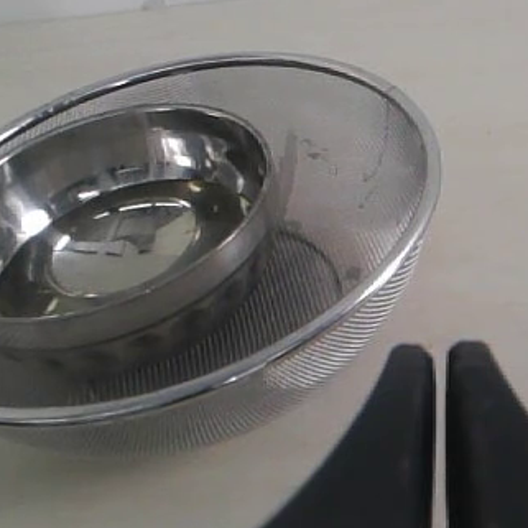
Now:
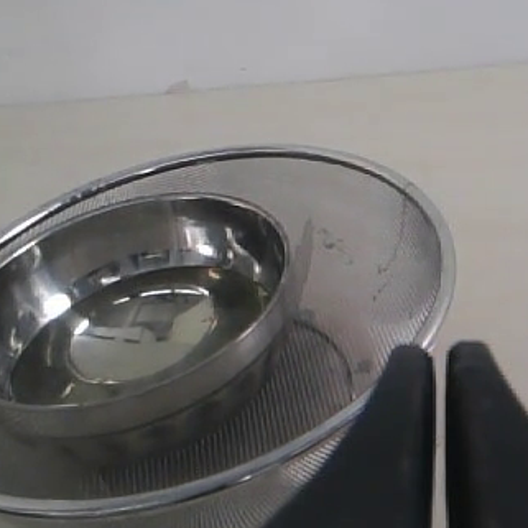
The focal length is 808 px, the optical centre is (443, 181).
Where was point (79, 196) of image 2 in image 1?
[51, 111]
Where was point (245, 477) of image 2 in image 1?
[231, 379]
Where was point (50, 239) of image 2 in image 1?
[23, 155]
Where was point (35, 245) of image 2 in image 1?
[7, 162]
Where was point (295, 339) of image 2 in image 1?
[282, 249]
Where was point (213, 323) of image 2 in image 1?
[196, 234]
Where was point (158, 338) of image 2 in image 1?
[141, 250]
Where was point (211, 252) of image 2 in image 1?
[190, 163]
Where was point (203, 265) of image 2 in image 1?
[183, 178]
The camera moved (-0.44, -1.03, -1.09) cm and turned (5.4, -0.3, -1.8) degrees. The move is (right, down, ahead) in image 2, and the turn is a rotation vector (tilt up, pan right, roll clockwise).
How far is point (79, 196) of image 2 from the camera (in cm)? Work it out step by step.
In image 1: (51, 111)
Lens distortion: small
Corrected for the turn = (51, 111) rotated by (-5.4, 0.3, 1.8) degrees = (59, 175)
Parallax in y = 175 - 196 = -21 px
Pixels from centre = 175 - 181 = -6 px
Depth = (focal length × move down - pixels from centre × move ahead) / parallax = (808 × (-1.03) - (-6) × (-1.09)) / (-21) = (-832.24 - 6.54) / (-21) = -838.78 / (-21) = 39.9 cm
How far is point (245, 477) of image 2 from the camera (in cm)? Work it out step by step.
In image 1: (231, 379)
Lens distortion: small
Corrected for the turn = (231, 379) rotated by (-5.4, 0.3, 1.8) degrees = (222, 455)
Parallax in x = 222 - 245 = -23 px
Pixels from centre = 222 - 443 = -221 px
Depth = (focal length × move right - pixels from centre × move ahead) / parallax = (808 × (-0.44) - (-221) × (-1.09)) / (-23) = (-355.52 - 240.89) / (-23) = -596.41 / (-23) = 25.9 cm
